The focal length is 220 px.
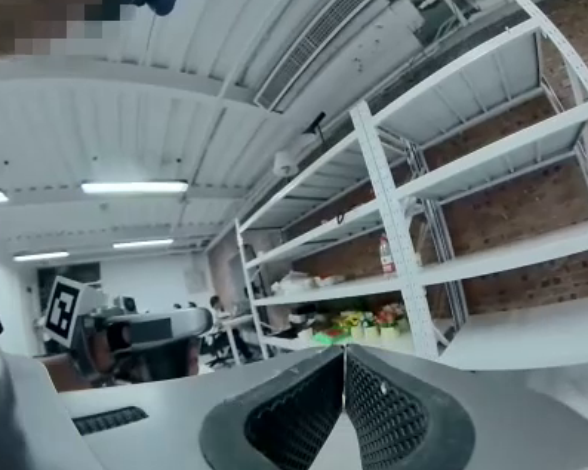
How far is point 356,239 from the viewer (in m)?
2.035

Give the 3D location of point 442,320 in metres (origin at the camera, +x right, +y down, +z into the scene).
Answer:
(1.036, 0.630, 1.309)

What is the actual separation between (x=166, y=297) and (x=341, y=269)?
18.285 feet

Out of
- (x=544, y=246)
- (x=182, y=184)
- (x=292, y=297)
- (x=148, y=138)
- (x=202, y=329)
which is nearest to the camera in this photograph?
(x=202, y=329)

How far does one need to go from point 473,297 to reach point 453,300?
0.474 ft

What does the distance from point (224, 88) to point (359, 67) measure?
1049 mm

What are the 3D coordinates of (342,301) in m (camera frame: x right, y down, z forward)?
(0.479, 0.678, 2.160)

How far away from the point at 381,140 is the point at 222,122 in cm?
179.2

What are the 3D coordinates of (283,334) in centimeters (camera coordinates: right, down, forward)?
(-13.3, 103.7, 225.8)

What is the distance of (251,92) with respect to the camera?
1.900 metres

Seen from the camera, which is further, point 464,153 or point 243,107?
point 243,107

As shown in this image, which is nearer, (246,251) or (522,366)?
(522,366)

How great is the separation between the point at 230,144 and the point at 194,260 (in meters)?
4.765

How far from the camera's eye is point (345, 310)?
2.120 metres

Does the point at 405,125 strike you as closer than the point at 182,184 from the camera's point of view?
Yes

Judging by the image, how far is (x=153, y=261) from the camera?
5.907 meters

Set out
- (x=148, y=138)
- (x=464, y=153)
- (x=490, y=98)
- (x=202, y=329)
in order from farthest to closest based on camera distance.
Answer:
(x=148, y=138) > (x=464, y=153) > (x=490, y=98) > (x=202, y=329)

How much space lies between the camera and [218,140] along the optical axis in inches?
102.08

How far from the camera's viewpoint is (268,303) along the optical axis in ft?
7.100

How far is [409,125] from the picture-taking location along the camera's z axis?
1109mm

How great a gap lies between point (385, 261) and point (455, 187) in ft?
2.059

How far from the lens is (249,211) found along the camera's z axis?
408.2cm

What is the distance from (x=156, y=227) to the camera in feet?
15.983
